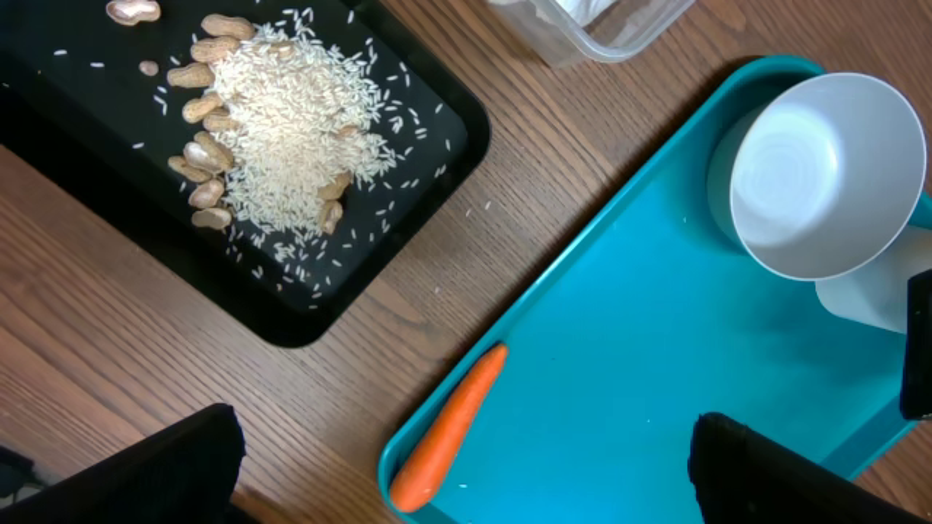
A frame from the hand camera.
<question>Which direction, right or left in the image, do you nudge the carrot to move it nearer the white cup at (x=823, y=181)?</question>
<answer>right</answer>
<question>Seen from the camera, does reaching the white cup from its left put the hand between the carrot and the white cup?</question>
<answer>yes</answer>
